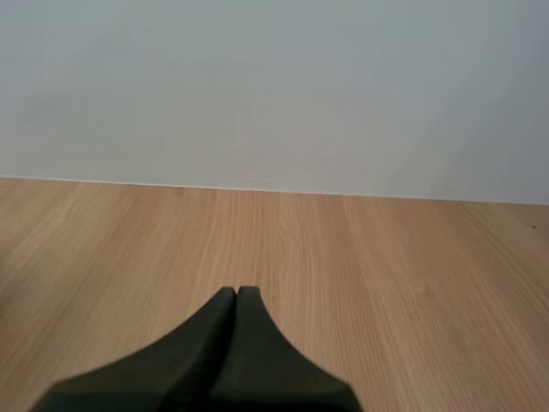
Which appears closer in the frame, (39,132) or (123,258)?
(123,258)

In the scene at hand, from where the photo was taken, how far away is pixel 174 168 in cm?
42.9

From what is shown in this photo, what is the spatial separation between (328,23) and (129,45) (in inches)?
8.07

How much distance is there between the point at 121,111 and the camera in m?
0.383

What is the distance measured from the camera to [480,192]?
453 millimetres

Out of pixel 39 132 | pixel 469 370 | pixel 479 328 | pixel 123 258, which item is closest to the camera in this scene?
pixel 469 370

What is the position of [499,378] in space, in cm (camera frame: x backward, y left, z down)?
(-25.2, -17.1, 13.0)

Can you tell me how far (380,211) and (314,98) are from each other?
165 mm

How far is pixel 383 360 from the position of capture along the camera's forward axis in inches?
10.18

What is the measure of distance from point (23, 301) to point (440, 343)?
35.4cm

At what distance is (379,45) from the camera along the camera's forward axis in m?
0.343

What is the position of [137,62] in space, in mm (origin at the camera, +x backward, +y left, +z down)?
(-352, 148, -157)

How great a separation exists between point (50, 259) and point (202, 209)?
6.40 inches

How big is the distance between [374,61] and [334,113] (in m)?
0.069

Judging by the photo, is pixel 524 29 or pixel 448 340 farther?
pixel 524 29

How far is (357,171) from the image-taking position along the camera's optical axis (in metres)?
0.432

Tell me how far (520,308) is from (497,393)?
104mm

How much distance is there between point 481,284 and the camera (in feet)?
1.087

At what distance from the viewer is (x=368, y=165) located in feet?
1.400

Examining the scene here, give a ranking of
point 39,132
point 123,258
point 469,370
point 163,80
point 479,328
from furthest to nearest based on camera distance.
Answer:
point 39,132, point 163,80, point 123,258, point 479,328, point 469,370

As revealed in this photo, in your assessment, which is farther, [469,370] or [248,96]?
[248,96]

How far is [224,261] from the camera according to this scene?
33.6 centimetres

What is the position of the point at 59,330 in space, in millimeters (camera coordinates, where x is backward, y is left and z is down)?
(-261, 172, 96)
